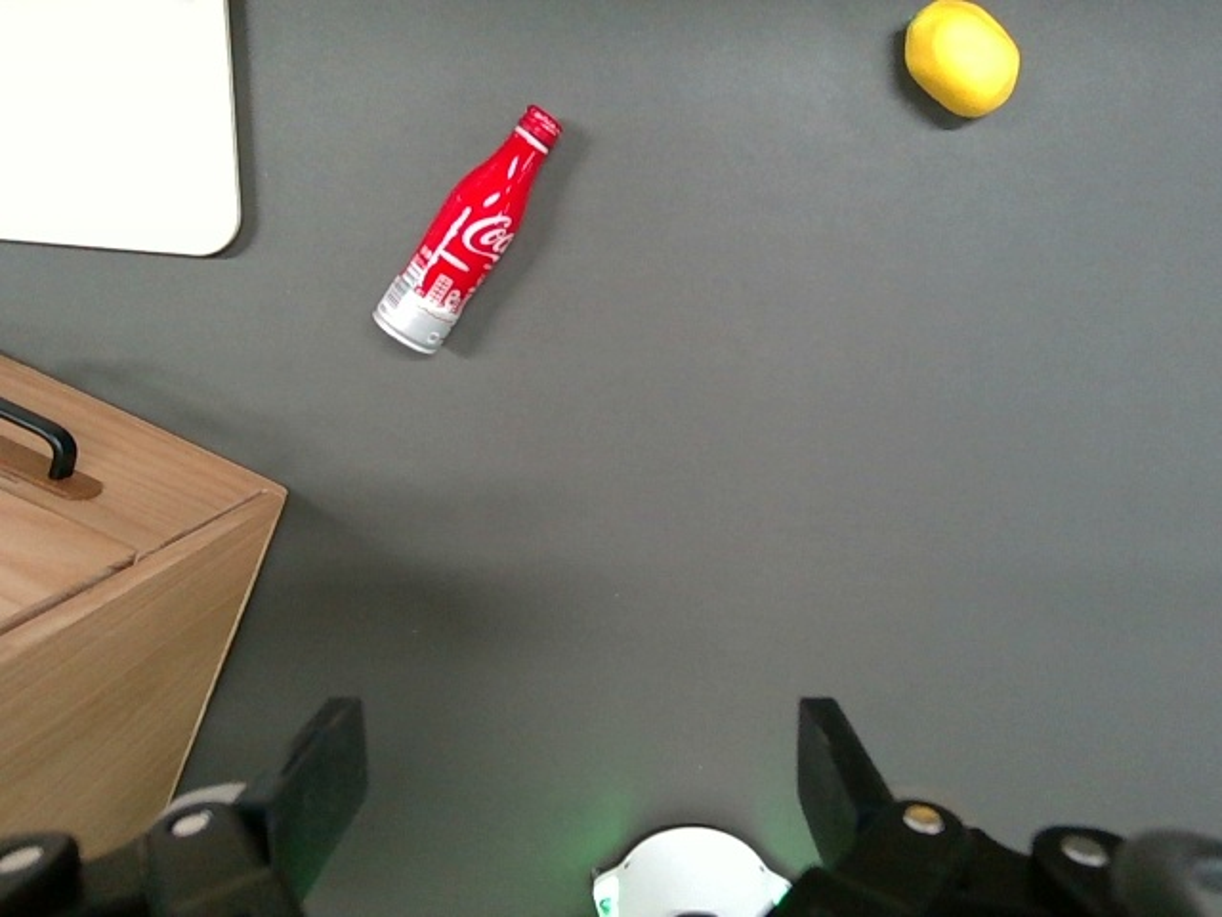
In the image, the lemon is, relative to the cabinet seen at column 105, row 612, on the right.
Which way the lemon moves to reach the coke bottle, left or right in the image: left.
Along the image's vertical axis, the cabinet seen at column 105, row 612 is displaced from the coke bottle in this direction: down.
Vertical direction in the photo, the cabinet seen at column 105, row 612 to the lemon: up.
